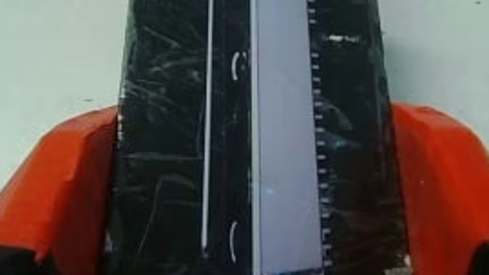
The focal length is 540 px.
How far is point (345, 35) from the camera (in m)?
0.12
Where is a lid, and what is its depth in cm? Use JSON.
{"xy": [256, 60], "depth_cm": 11.8}
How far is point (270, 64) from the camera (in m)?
0.12
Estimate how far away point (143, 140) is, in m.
0.11
